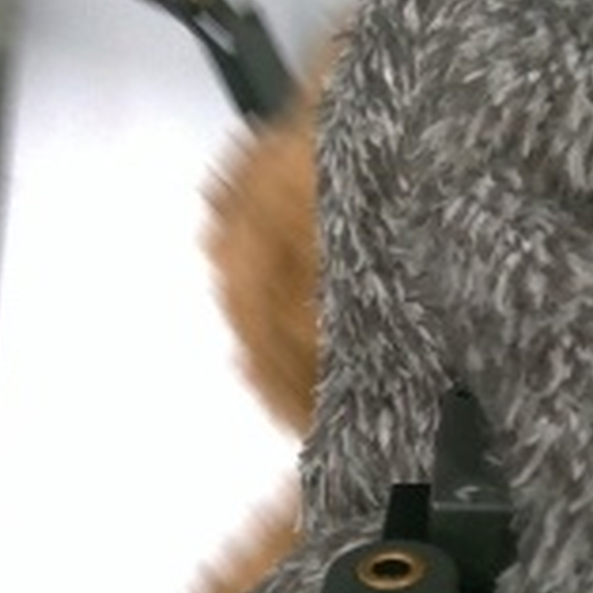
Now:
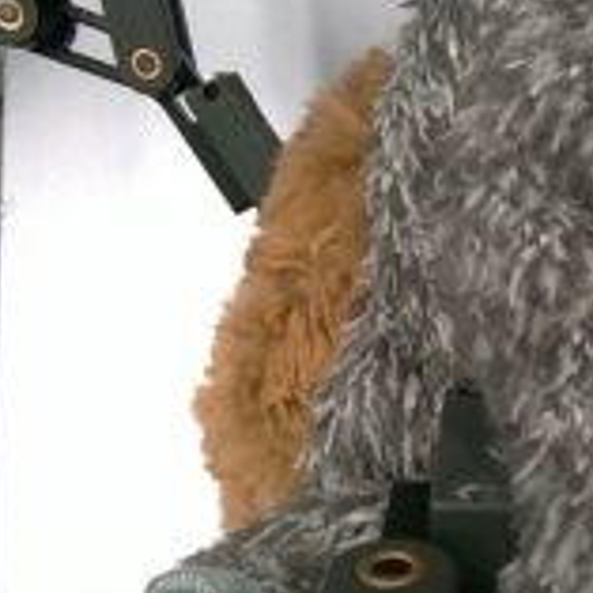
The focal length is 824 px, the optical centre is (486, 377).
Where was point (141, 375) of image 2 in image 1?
[140, 346]
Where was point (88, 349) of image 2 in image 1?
[89, 319]
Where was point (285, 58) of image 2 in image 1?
hidden
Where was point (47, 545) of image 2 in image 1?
[40, 497]
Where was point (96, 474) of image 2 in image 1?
[92, 433]
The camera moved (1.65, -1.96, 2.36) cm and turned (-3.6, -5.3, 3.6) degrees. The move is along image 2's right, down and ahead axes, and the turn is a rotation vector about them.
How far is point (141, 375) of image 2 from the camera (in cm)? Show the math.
Match in image 1: (140, 346)
Lens distortion: small
Without the rotation = (140, 346) rotated by (3.6, 5.3, -3.6) degrees = (223, 315)
Parallax in x = 223 - 141 = 82 px
Pixels from centre = 223 - 486 = -263 px
Depth = (focal length · move right - pixels from centre · move ahead) / parallax = (824 · 1.65 - (-263) · 2.36) / 82 = (1359.6 - (-620.68)) / 82 = 1980.28 / 82 = 24.1 cm
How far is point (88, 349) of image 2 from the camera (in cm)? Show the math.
Match in image 1: (89, 319)
Lens distortion: small
Without the rotation = (89, 319) rotated by (3.6, 5.3, -3.6) degrees = (173, 292)
Parallax in x = 173 - 88 = 85 px
Pixels from centre = 173 - 486 = -313 px
Depth = (focal length · move right - pixels from centre · move ahead) / parallax = (824 · 1.65 - (-313) · 2.36) / 85 = (1359.6 - (-738.68)) / 85 = 2098.28 / 85 = 24.7 cm
